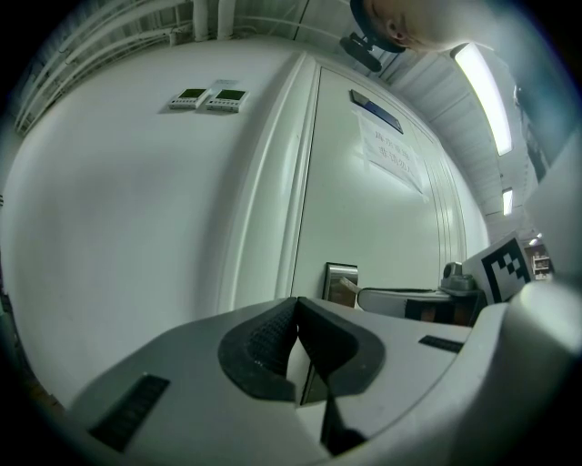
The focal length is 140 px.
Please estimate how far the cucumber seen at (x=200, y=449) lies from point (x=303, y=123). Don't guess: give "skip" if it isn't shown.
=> skip
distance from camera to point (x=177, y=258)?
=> around 17.6 cm
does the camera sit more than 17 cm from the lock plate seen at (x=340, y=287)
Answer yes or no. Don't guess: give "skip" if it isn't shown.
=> yes
